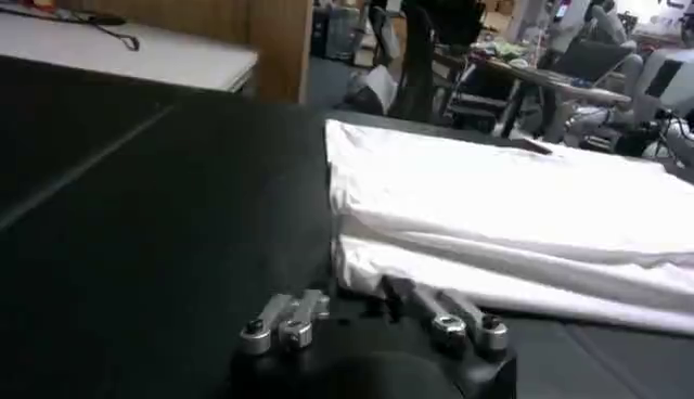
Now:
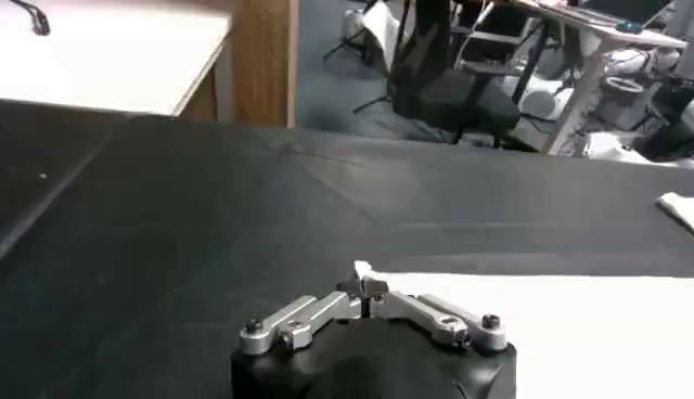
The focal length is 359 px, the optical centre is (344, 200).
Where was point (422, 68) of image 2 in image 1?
[411, 111]
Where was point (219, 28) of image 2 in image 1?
[250, 58]
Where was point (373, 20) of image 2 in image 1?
[374, 79]
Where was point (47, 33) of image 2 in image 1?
[137, 49]
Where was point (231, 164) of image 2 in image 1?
[263, 113]
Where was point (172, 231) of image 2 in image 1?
[231, 131]
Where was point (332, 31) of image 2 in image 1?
[338, 91]
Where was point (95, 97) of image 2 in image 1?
[173, 81]
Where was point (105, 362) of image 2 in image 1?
[204, 162]
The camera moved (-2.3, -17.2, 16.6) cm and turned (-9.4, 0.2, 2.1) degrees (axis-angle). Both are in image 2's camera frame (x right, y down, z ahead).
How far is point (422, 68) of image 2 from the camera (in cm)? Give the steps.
In image 1: (411, 111)
Lens distortion: small
Corrected for the turn = (411, 111) rotated by (9.4, -0.2, -2.1) degrees = (409, 43)
Shift in y = 43 − 68 = -25 px
Pixels from centre = 43 − 200 = -157 px
Depth = (focal length × move down − pixels from centre × move ahead) ÷ shift = (359 × (-17.2) − (-157) × 16.6) ÷ (-25) = (-6174.8 − (-2606.2)) ÷ (-25) = -3568.6 ÷ (-25) = 142.7 cm
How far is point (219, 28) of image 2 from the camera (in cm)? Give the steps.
In image 1: (250, 58)
Lens distortion: small
Corrected for the turn = (250, 58) rotated by (9.4, -0.2, -2.1) degrees = (234, -12)
Shift in y = -12 − 28 = -40 px
Pixels from centre = -12 − 200 = -212 px
Depth = (focal length × move down − pixels from centre × move ahead) ÷ shift = (359 × (-17.2) − (-212) × 16.6) ÷ (-40) = (-6174.8 − (-3519.2)) ÷ (-40) = -2655.6 ÷ (-40) = 66.4 cm
